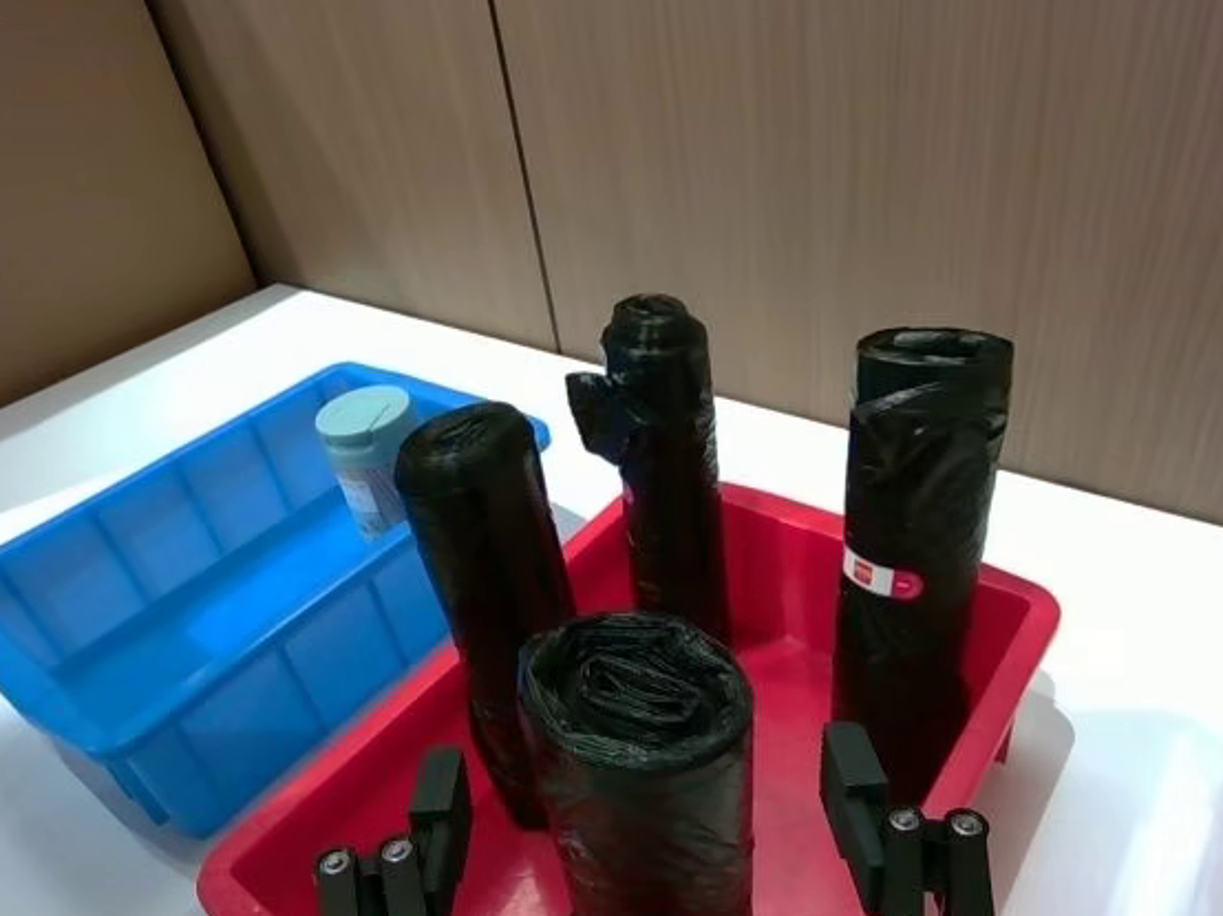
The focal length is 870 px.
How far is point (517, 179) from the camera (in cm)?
58.9
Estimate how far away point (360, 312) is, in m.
0.773
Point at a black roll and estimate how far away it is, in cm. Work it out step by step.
Pixel: (636, 703)
Endpoints: (539, 782), (749, 770)
Apparent size = √((749 − 539)² + (782 − 770)²) = 210 px
Real size ≈ 4.1 cm
Distance from the camera = focal length × real size ÷ apparent size = 870 × 4.1 ÷ 210 = 17.0 cm
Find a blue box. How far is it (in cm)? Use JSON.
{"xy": [199, 619], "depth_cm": 45.2}
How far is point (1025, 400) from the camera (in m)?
0.450
